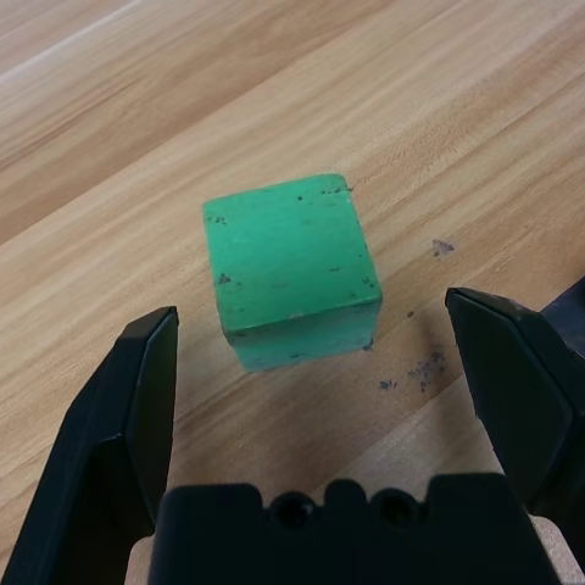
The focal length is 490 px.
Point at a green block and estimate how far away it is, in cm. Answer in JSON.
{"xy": [291, 283], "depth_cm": 11.9}
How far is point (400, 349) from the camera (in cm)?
14.8
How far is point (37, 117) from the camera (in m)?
0.206
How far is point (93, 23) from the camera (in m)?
0.226
